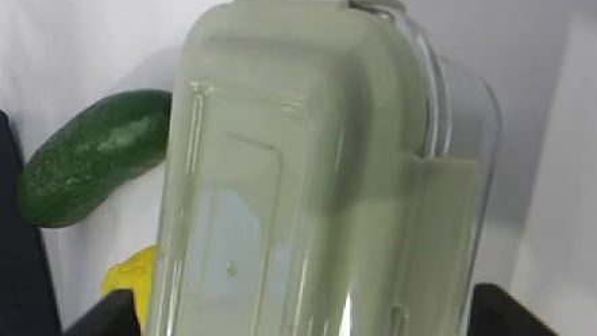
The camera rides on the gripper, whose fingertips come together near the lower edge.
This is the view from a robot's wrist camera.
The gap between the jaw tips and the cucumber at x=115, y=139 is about 20.1 centimeters.
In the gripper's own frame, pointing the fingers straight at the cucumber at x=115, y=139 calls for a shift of 7.9 centimeters left and 2.8 centimeters down.
